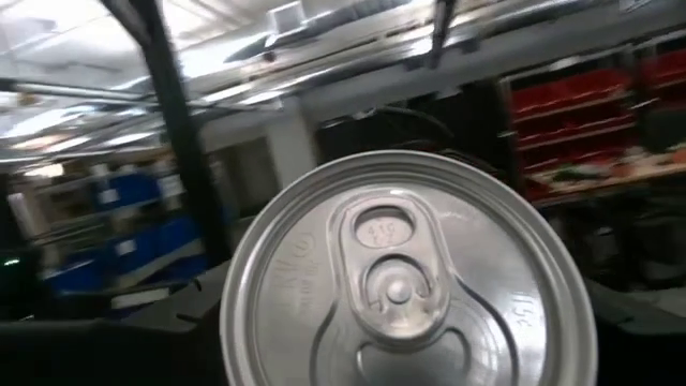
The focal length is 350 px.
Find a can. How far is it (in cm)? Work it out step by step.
Position in the image: (405, 284)
Edges: (230, 268), (575, 268)
Span in the image = 575 - 230 = 345 px
Actual span ≈ 7.6 cm
Depth = focal length × actual span / span in the image = 350 × 7.6 / 345 = 7.7 cm
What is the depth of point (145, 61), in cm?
47.1
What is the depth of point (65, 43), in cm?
322.5
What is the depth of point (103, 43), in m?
3.35
